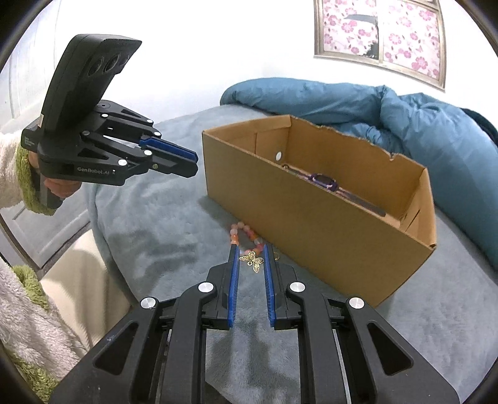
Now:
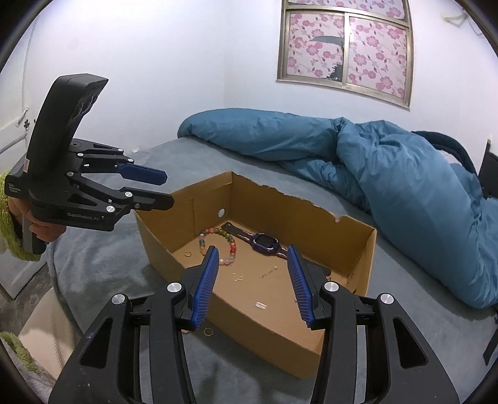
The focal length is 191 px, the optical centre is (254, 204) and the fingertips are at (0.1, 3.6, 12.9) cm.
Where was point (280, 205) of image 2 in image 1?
[338, 146]
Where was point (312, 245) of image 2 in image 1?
[368, 186]
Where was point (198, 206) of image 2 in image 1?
[260, 142]
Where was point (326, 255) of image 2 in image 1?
[381, 196]
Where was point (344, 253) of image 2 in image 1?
[397, 193]
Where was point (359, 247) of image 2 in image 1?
[412, 187]
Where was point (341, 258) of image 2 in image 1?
[395, 199]
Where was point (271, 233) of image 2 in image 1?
[328, 174]
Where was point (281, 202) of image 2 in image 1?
[338, 142]
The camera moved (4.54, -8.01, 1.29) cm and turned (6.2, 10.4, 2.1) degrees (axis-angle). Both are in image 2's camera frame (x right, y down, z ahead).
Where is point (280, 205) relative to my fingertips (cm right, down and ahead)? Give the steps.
In image 1: (338, 146)
Lens distortion: too large to triangulate
Depth by eye ≈ 34.0 cm
Right of the camera = (x - centre x) * depth / focal length = (280 - 254) * 34.0 / 191 = 4.6 cm
Down from the camera = (y - centre y) * depth / focal length = (205 - 204) * 34.0 / 191 = 0.2 cm
Offset = (right, down, depth) - fingertips = (4.6, 0.2, 34.0) - (0.1, 3.6, 12.9) = (4.5, -3.4, 21.1) cm
Is that point where the fingertips would close? no
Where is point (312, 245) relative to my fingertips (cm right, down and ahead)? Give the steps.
In image 1: (368, 186)
Lens distortion: too large to triangulate
Depth by eye ≈ 32.7 cm
Right of the camera ≈ 10.5 cm
Down from the camera ≈ 7.5 cm
Offset = (right, down, depth) - fingertips = (10.5, 7.5, 32.7) - (0.1, 3.6, 12.9) = (10.4, 3.9, 19.8) cm
Is that point where the fingertips would close? no
